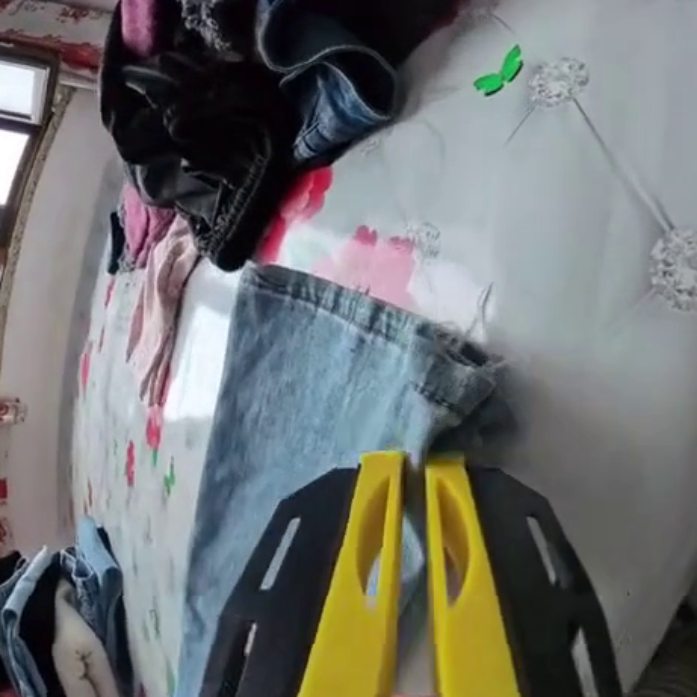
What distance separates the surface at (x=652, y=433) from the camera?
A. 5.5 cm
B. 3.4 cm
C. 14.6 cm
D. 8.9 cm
C
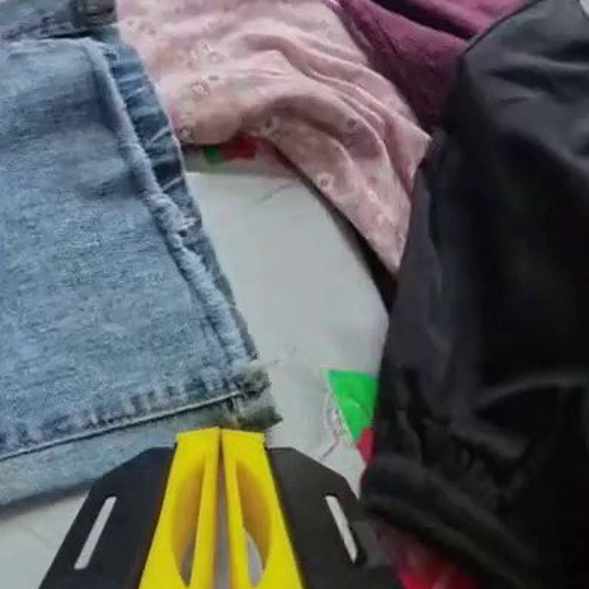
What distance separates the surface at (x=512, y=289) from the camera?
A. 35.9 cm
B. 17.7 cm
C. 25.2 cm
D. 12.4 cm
C
